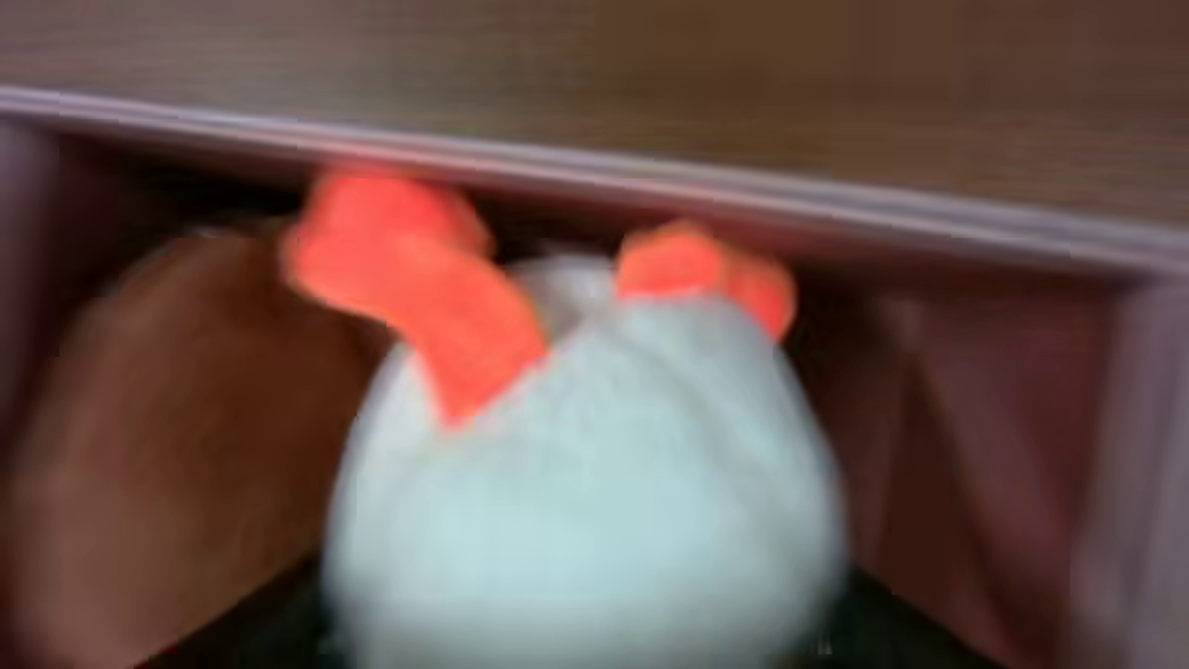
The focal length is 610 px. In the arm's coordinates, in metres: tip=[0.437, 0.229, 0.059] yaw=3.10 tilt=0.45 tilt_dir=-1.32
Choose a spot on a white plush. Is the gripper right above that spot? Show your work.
White plush: at (586, 485)
Going straight down, the gripper lands at: (587, 553)
Gap right in the picture ≈ 0.002 m
Gap up in the picture ≈ 0.015 m
Picture right, in the arm's axes = (cos(yaw), sin(yaw)) = (cos(3.10), sin(3.10)) = (-0.999, 0.042)
Picture up, in the arm's axes = (-sin(yaw), cos(yaw)) = (-0.042, -0.999)
Move = gap right · picture right + gap up · picture up = 0.002 · (-0.999, 0.042) + 0.015 · (-0.042, -0.999) = (-0.003, -0.015) m
Goal = tip + move = (0.437, 0.229) + (-0.003, -0.015) = (0.434, 0.214) m
Distance to move = √((-0.003)² + (-0.015)²) = 0.015 m
Lined up (within 0.02 m)? 0.015 < 0.02, so yes
